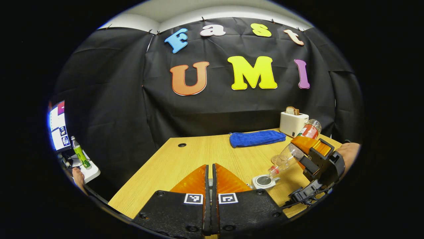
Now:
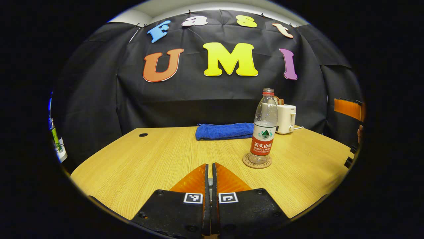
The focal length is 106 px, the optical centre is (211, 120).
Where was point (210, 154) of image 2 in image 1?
[248, 159]
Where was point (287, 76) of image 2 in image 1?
[301, 86]
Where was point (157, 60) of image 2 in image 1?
[184, 73]
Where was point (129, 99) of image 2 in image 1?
[159, 110]
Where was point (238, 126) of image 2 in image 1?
[263, 134]
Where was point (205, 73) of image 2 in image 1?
[232, 88]
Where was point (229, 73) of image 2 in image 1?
[253, 86]
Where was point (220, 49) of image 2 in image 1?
[244, 63]
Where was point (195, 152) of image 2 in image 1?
[236, 157]
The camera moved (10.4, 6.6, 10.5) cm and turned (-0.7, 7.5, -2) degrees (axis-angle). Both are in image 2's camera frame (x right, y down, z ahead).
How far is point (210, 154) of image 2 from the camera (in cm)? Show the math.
Match in image 1: (248, 159)
Lens distortion: too large to triangulate
Depth ≈ 33.5 cm
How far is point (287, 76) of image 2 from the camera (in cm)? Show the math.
Match in image 1: (301, 86)
Lens distortion: too large to triangulate
Depth ≈ 55.3 cm
